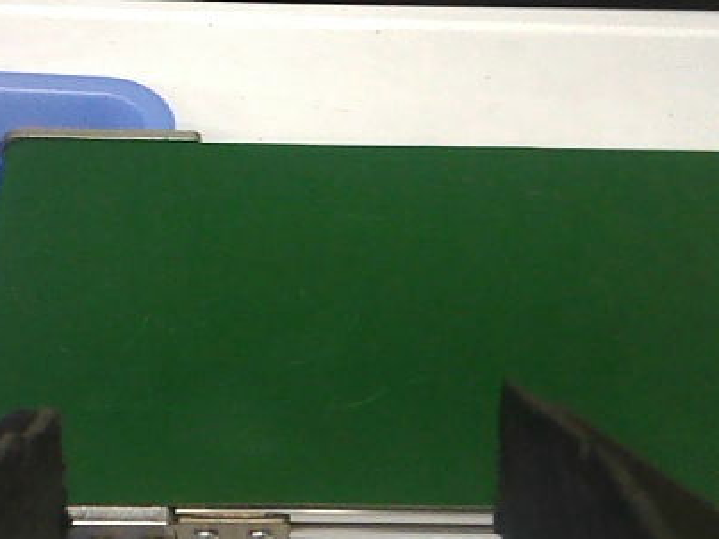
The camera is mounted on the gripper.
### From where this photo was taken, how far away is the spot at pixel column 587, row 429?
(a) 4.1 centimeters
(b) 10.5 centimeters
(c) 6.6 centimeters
b

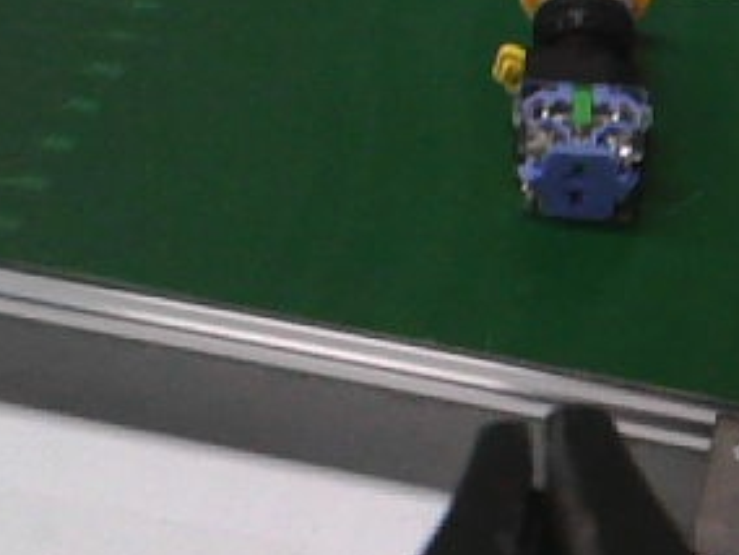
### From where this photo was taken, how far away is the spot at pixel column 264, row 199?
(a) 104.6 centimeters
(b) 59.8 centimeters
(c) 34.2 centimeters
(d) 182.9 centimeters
c

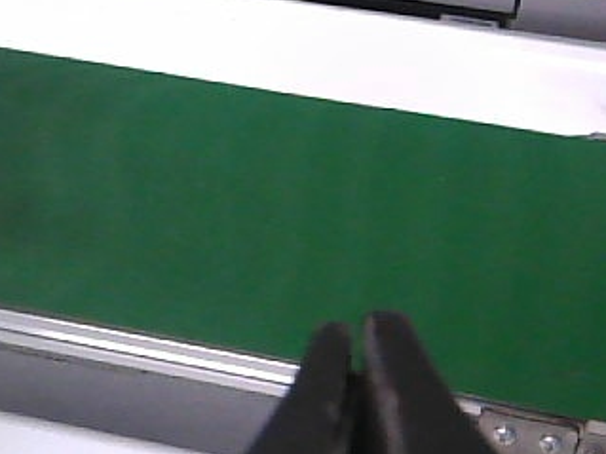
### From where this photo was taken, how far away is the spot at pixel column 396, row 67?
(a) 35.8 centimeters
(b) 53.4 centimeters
b

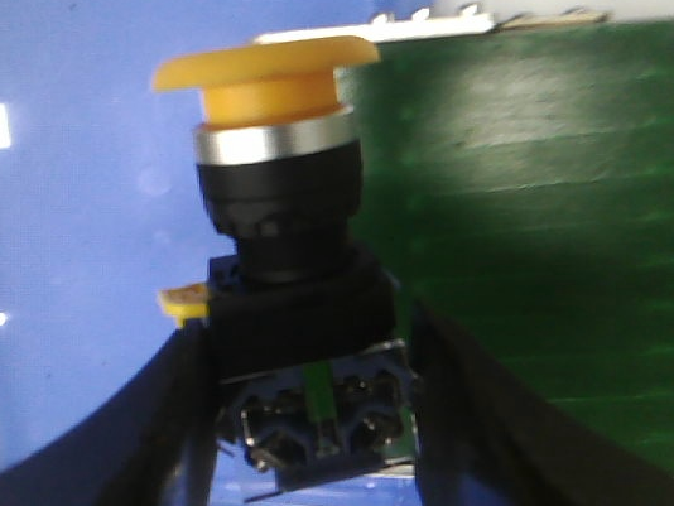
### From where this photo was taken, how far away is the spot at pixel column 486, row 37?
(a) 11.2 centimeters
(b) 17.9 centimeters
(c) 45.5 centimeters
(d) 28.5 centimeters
b

